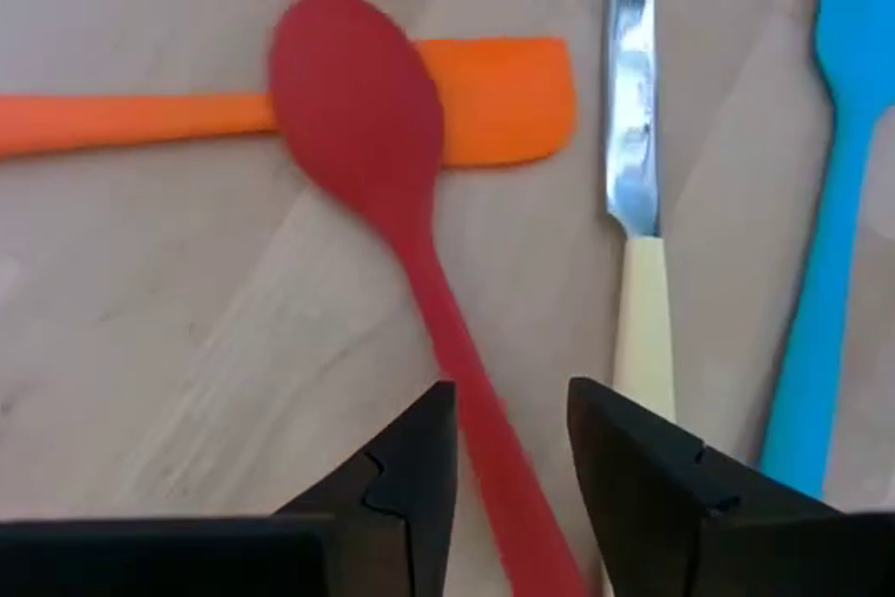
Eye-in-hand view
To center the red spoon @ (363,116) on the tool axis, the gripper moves 0.036 meters to the left and 0.053 meters up.
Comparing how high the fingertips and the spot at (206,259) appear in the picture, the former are lower.
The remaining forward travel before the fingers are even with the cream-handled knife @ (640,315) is 0.040 meters.
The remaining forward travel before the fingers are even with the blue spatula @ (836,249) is 0.059 meters.
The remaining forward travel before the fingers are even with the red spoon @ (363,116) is 0.055 meters.
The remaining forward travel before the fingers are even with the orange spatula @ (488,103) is 0.068 meters.
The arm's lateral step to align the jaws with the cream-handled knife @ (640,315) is 0.039 meters to the right.
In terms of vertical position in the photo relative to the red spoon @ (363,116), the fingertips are further down.
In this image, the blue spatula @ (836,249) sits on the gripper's right.
